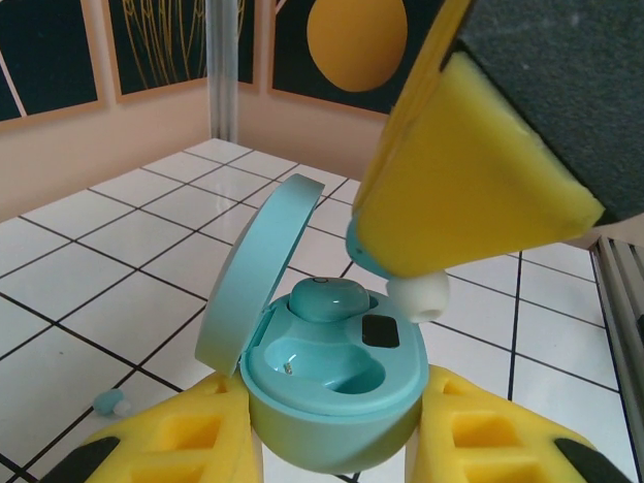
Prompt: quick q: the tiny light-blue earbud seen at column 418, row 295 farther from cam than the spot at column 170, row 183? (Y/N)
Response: N

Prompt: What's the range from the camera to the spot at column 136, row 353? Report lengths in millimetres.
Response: 358

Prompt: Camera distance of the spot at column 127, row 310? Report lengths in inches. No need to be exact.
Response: 16

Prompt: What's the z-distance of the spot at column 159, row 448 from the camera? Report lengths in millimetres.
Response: 65

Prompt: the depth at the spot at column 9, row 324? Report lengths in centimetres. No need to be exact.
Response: 37

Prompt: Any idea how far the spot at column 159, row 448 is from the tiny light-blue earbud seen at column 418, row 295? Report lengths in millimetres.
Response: 53

